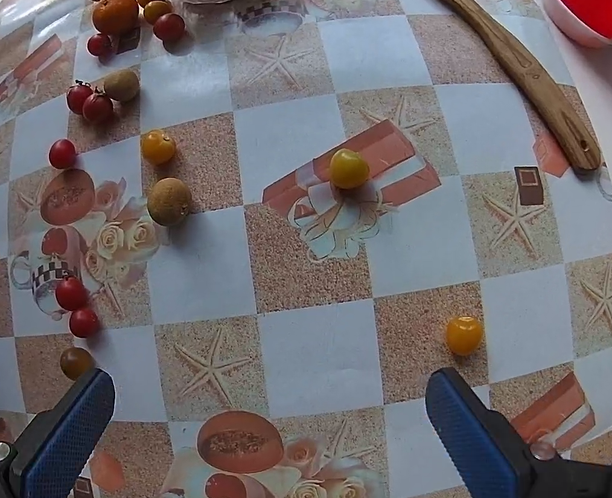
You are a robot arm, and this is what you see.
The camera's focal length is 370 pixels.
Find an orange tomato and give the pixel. (463, 335)
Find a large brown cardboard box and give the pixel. large brown cardboard box not visible
